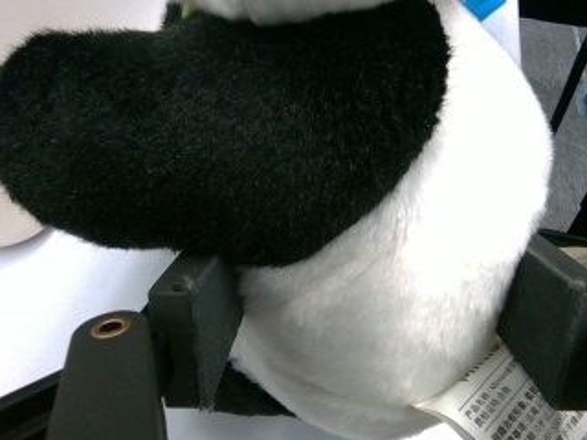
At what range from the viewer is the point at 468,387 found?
0.08m

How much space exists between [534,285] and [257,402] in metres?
0.11

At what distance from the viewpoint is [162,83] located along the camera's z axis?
0.07m

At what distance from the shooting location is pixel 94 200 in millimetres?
68

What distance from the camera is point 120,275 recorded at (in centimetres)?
22.6

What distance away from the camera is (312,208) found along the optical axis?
2.61 inches

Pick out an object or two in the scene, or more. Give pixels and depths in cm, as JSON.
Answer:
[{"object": "printed label", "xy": [498, 406], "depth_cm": 7.5}, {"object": "black furry limb", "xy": [217, 138], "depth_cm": 6.5}]

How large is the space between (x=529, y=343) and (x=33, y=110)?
97 millimetres

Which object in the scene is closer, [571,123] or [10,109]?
[10,109]

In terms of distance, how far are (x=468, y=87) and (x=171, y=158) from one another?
5.5cm

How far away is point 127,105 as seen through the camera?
2.60 inches

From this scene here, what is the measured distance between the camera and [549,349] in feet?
0.22

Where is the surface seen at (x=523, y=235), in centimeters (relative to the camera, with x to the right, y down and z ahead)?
(4.7, 0.3, 7.7)

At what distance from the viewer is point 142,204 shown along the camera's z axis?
0.221 feet

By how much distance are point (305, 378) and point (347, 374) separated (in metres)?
0.01

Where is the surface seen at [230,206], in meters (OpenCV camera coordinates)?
(-0.010, -0.002, 0.067)

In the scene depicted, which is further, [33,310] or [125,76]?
[33,310]

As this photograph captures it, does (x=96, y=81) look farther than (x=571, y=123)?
No
